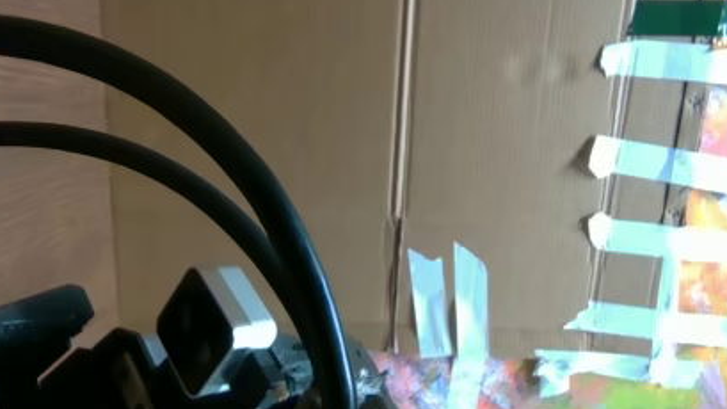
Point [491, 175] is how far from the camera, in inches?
About 33.2 inches.
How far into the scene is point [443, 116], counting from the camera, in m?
About 0.826 metres.
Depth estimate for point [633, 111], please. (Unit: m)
About 0.819 metres.
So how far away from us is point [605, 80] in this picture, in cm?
About 81.1 centimetres.
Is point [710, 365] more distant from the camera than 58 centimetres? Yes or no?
Yes.
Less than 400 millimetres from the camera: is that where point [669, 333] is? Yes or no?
No.
